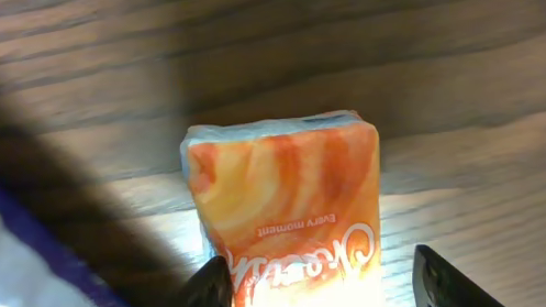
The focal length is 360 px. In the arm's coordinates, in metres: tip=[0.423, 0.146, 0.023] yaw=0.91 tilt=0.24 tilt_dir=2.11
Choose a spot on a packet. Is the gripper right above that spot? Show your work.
Packet: pixel (288, 198)
Going straight down, the gripper lands at: (311, 283)
Gap right in the image ≈ -0.006 m
Gap up in the image ≈ 0.024 m
Image right, in the arm's axes = (cos(yaw), sin(yaw)) = (cos(0.91), sin(0.91)) = (0.614, 0.790)
Image up, in the arm's axes = (-sin(yaw), cos(yaw)) = (-0.790, 0.614)
Move = gap right × image right + gap up × image up = -0.006 × (0.614, 0.790) + 0.024 × (-0.790, 0.614) = (-0.023, 0.010) m
New position = tip + move = (0.423, 0.146) + (-0.023, 0.010) = (0.400, 0.156) m
Length of the move = √((-0.023)² + 0.010²) = 0.025 m
Lined up (within 0.02 m)? 0.025 ≥ 0.02, so no
